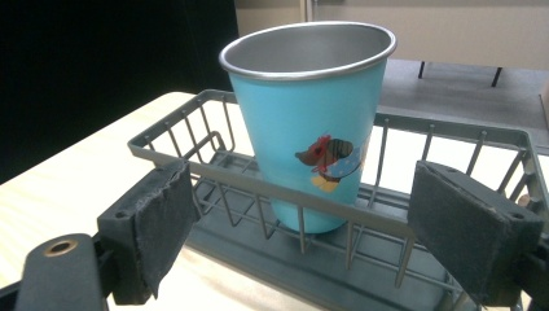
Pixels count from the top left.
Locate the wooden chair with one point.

I can't find the wooden chair in this picture.

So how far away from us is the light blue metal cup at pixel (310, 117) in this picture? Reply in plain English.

I'd say 0.13m.

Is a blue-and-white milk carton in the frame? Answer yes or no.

no

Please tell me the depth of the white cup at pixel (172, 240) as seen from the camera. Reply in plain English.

I can't tell, because I don't see any white cup.

